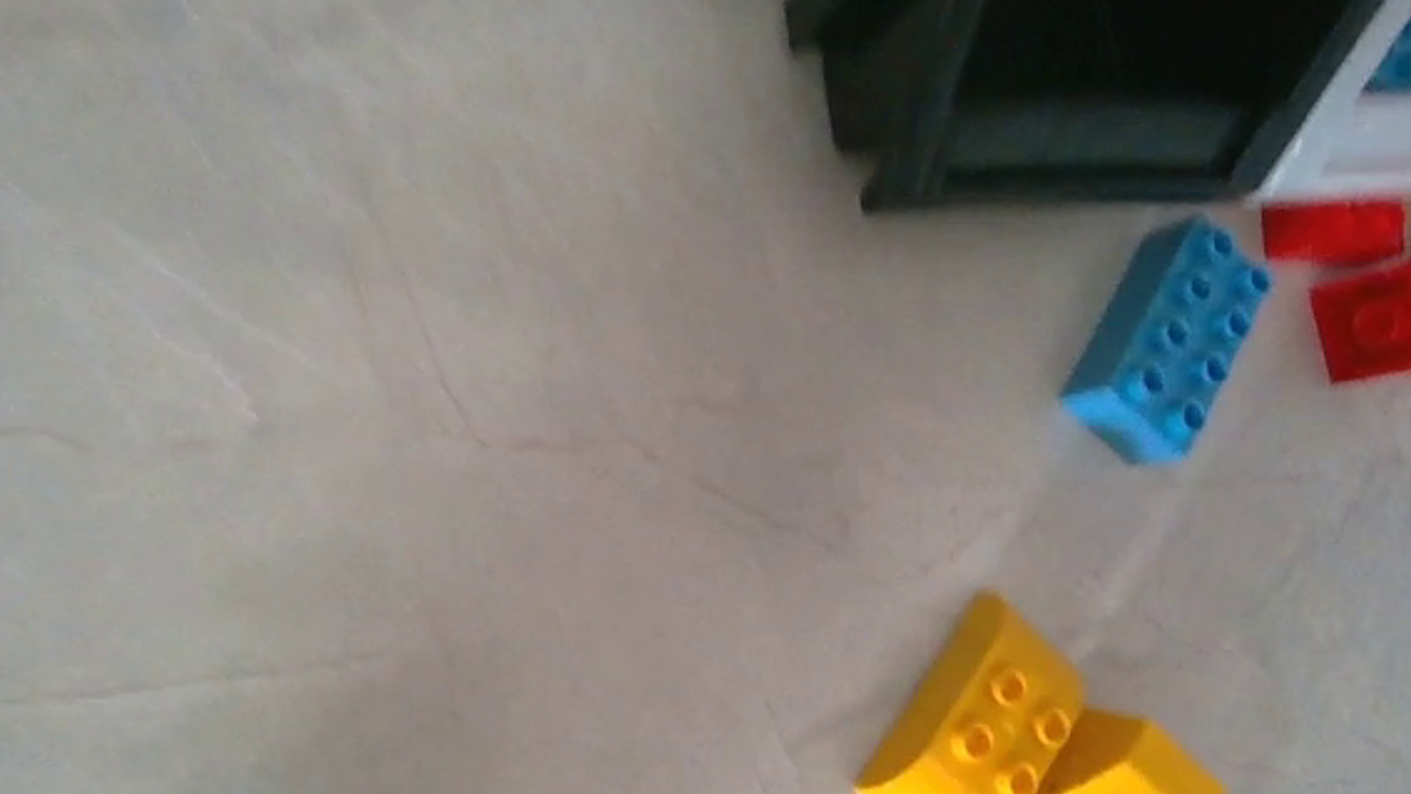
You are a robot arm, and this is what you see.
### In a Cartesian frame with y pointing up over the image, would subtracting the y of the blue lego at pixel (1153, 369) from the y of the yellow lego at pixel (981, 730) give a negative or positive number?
negative

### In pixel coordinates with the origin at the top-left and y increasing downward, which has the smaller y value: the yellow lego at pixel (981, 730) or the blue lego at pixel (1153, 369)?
the blue lego

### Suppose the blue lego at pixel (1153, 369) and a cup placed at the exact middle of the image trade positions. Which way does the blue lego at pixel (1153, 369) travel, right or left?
left

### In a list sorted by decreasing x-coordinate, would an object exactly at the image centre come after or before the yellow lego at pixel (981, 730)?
after

